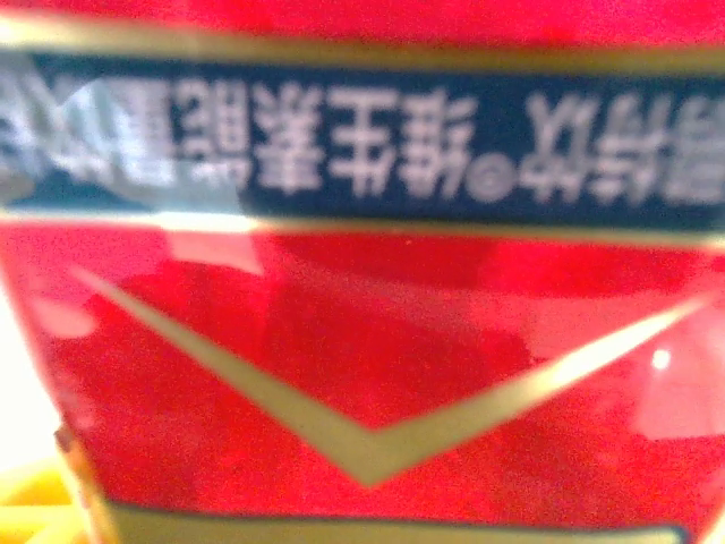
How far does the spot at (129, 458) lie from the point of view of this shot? Approximately 7.1cm
